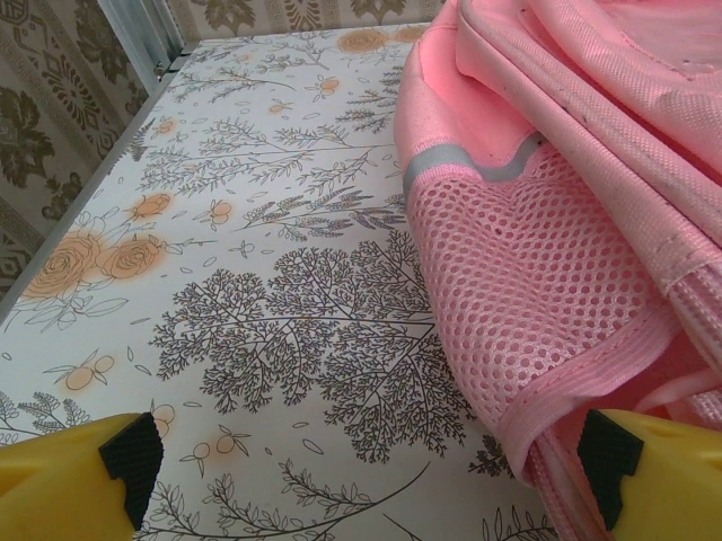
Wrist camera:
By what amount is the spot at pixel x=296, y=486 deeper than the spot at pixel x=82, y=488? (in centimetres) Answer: 8.1 cm
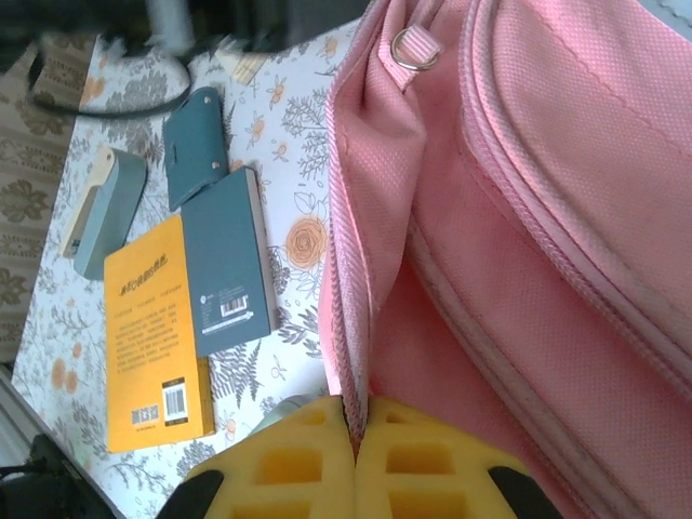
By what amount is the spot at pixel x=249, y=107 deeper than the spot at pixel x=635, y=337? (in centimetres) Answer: 26.6 cm
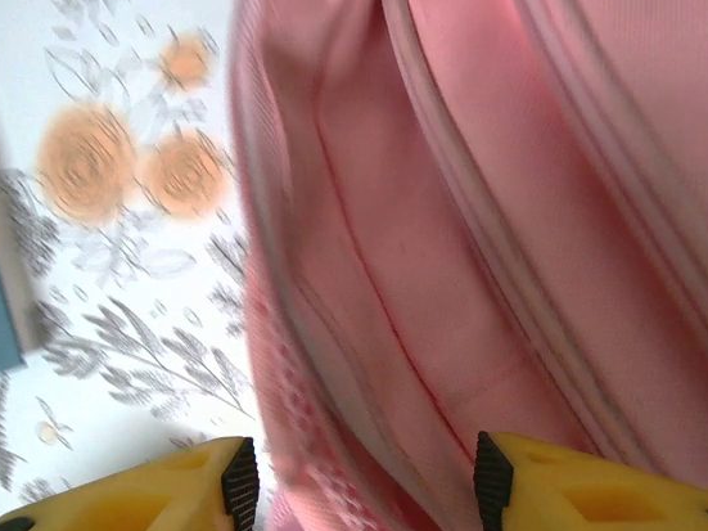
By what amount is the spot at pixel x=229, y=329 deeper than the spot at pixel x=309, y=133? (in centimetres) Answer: 3.5 cm
